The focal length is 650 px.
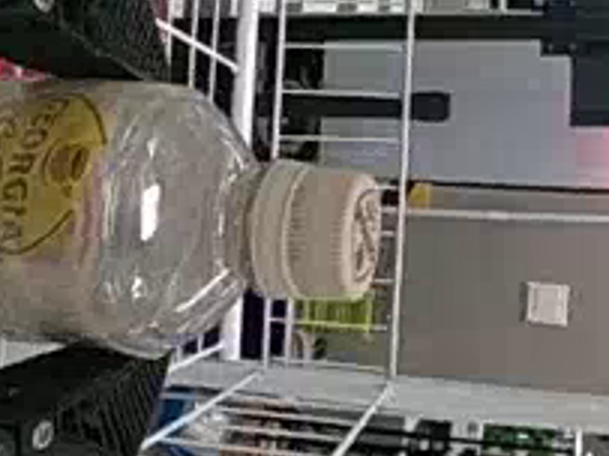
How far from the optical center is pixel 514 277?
1904mm

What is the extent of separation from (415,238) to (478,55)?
0.608 meters

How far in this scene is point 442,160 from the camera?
200.0 cm

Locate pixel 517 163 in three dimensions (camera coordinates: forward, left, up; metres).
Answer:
(1.919, -0.653, 0.197)

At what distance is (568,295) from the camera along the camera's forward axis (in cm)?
184.5

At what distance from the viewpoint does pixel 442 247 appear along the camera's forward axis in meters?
1.988

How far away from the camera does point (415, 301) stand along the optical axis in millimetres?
2022

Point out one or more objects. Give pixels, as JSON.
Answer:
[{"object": "clear bottle", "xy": [175, 214]}]

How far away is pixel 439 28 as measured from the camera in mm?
1252

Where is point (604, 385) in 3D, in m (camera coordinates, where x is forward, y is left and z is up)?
(1.803, -0.876, -0.464)

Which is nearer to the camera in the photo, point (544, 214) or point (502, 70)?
point (544, 214)

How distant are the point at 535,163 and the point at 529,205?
0.428ft

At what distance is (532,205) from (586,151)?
229 millimetres

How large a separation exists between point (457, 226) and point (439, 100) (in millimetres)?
560

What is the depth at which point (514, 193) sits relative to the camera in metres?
1.937

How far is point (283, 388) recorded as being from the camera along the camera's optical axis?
37.6cm

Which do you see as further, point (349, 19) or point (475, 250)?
point (475, 250)
